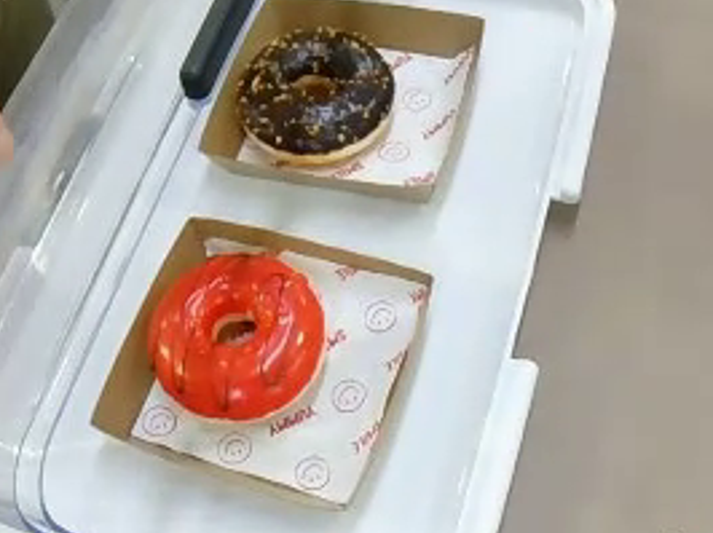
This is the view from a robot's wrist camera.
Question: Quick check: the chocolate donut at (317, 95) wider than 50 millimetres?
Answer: yes

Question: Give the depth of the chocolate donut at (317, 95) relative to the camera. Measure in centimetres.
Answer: It's roughly 56 centimetres from the lens.

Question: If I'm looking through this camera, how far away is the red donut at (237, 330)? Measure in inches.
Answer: About 20 inches.

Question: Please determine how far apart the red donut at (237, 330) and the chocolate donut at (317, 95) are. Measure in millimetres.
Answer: Best guess: 150 millimetres.

